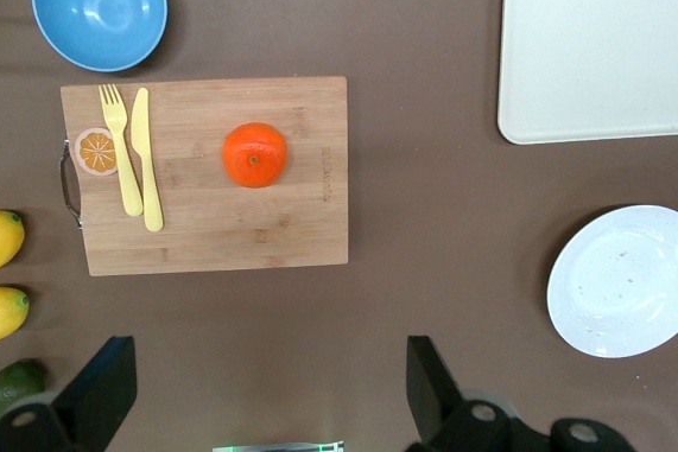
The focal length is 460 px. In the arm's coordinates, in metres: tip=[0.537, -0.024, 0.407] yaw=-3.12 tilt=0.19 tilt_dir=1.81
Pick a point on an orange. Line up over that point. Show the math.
Orange: pixel (254, 154)
Spot straight below the gripper: (278, 142)
Error right in the image ~ -0.025 m
Error up in the image ~ -0.010 m
Image right, in the arm's axes = (cos(yaw), sin(yaw)) = (cos(-3.12), sin(-3.12)) = (-1.000, -0.022)
Image up, in the arm's axes = (-sin(yaw), cos(yaw)) = (0.022, -1.000)
Move = error right * image right + error up * image up = -0.025 * (-1.000, -0.022) + (-0.010) * (0.022, -1.000) = (0.025, 0.011) m
New position = tip + move = (0.537, -0.024) + (0.025, 0.011) = (0.562, -0.013) m
Distance to move = sqrt(0.025**2 + 0.011**2) = 0.027 m
Lined up before moving (within 0.02 m)? 0.027 >= 0.02, so no
